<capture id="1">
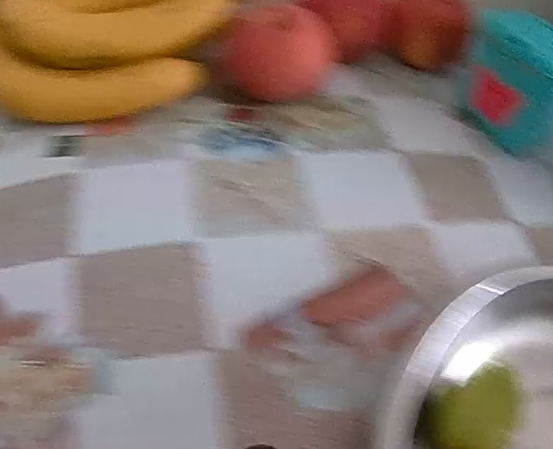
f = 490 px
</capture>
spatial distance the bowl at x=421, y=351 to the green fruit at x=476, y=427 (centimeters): 4.1
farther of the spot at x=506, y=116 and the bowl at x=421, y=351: spot at x=506, y=116
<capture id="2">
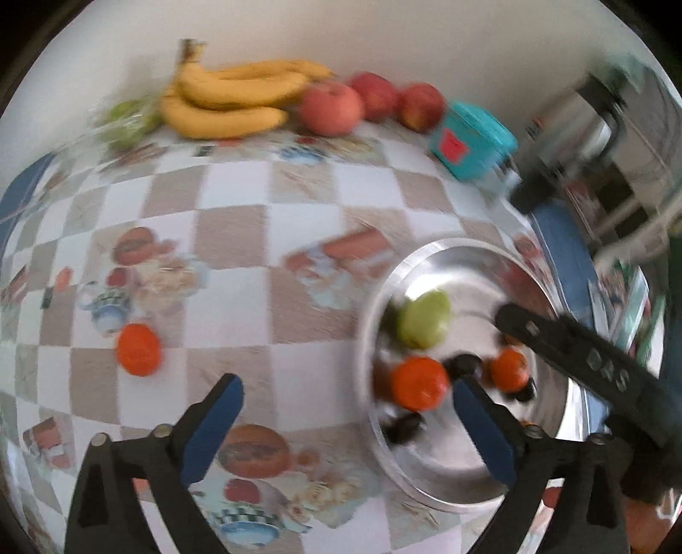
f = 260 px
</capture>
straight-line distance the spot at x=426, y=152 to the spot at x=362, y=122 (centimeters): 10.0
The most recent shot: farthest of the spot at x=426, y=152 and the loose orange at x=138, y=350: spot at x=426, y=152
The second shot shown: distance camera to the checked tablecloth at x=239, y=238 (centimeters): 20.4
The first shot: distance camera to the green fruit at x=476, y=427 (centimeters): 18.1
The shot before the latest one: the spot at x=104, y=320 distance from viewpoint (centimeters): 22.8
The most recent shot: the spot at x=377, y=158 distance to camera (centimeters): 27.5
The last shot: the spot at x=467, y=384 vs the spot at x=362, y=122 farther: spot at x=362, y=122
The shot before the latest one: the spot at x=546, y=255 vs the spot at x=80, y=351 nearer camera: spot at x=80, y=351
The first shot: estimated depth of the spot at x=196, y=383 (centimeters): 21.4
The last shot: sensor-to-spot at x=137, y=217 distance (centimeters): 18.9
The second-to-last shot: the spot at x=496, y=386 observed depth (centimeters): 19.2
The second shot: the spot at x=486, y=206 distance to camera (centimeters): 29.5
